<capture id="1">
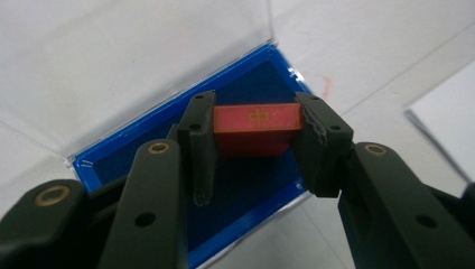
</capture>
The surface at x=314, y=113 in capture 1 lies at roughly 0.090 metres from the camera.
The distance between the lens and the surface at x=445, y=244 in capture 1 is 0.047 metres.
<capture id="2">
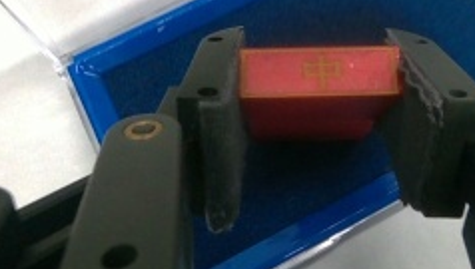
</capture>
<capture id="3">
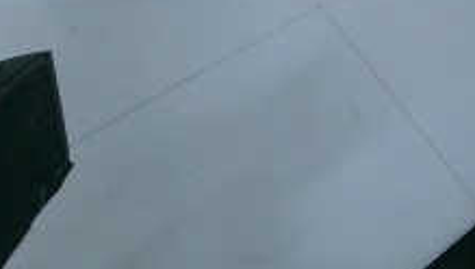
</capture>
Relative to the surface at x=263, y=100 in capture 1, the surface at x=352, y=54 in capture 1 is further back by 0.023 metres.
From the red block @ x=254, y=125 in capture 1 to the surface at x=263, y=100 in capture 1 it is 0.047 metres.
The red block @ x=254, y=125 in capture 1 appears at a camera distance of 0.097 metres.
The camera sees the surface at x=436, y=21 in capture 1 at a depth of 0.170 metres.
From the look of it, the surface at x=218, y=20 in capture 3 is 0.193 metres from the camera.
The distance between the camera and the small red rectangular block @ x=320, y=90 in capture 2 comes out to 0.094 metres.
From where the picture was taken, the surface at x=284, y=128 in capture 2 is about 0.112 metres away.
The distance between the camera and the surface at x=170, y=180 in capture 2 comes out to 0.066 metres.
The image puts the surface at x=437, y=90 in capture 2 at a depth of 0.077 metres.
